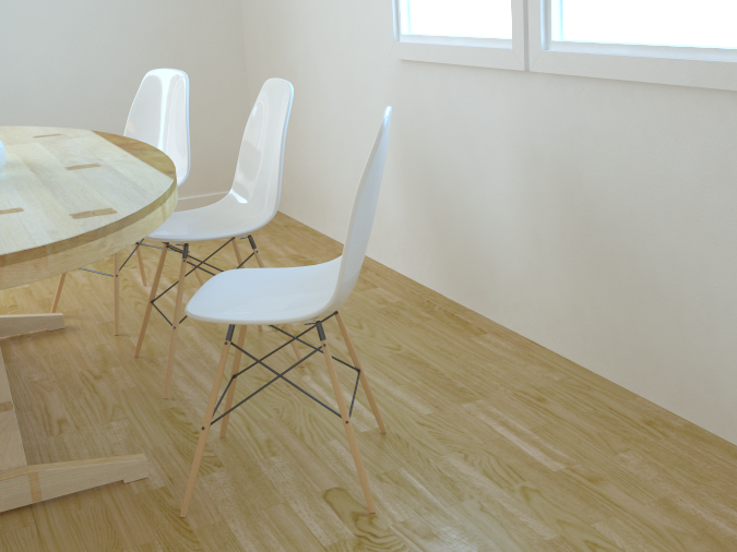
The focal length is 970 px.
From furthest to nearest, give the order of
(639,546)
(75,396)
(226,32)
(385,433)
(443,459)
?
1. (226,32)
2. (75,396)
3. (385,433)
4. (443,459)
5. (639,546)

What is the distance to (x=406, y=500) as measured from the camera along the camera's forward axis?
2.29m

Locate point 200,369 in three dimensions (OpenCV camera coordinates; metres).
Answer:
(-0.54, 0.30, 3.16)

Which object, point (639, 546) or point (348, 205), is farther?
point (348, 205)

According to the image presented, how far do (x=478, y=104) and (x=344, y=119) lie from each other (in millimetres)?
1157

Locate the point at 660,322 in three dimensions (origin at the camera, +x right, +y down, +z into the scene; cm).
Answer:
(79, 13, 261)

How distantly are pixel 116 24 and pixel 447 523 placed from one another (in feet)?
12.2

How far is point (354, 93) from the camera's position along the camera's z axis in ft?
13.6

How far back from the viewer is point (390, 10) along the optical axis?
3.60 metres

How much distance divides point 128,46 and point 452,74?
238 centimetres

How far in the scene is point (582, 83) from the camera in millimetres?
2720

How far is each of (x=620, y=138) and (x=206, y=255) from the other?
2.39 meters

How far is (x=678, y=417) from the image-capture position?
2.61m

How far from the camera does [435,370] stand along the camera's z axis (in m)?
3.03

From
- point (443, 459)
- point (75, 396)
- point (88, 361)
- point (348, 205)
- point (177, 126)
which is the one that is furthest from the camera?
point (348, 205)

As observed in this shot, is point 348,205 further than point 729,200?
Yes

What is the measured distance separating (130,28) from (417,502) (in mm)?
3605

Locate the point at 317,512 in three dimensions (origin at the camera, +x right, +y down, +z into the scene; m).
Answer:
(-0.12, 0.54, 2.27)

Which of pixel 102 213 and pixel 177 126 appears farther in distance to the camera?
pixel 177 126

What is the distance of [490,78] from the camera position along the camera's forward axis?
10.3 ft

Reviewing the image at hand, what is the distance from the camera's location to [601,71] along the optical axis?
256 centimetres

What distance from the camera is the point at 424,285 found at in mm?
3864

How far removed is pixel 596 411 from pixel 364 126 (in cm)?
188
